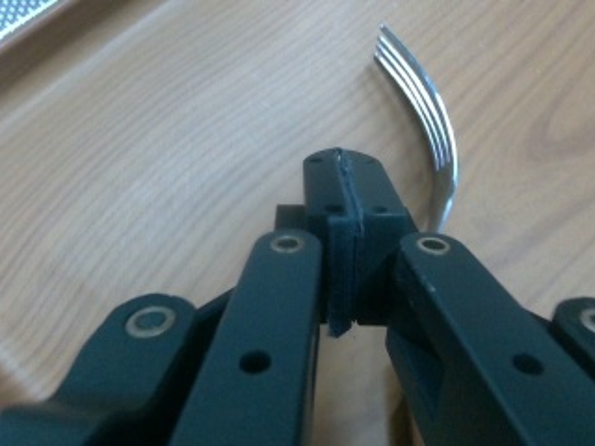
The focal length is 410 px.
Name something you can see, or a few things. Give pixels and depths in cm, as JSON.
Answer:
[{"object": "fork", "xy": [423, 112], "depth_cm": 12.8}]

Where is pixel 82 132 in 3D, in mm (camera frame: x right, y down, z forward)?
(-61, -25, 115)

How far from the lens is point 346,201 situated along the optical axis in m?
0.088

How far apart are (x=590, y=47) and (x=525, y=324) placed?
0.131 m

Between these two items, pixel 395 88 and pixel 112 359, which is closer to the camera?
pixel 112 359

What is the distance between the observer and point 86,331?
0.111m

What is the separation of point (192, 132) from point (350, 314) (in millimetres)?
70

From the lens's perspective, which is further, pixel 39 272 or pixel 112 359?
pixel 39 272

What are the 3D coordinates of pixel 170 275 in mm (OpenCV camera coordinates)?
(-36, 15, 115)

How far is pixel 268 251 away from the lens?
0.253 feet

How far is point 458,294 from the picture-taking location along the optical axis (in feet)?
0.217

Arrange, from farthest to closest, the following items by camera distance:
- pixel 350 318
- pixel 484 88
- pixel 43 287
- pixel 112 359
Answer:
pixel 484 88
pixel 43 287
pixel 350 318
pixel 112 359

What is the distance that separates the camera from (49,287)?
0.111 m

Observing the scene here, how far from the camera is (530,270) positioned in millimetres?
129

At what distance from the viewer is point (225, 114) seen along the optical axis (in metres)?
0.121

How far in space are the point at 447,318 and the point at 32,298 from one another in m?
0.106

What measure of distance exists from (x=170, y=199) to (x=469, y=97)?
0.101 metres

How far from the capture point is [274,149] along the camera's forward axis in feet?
0.400
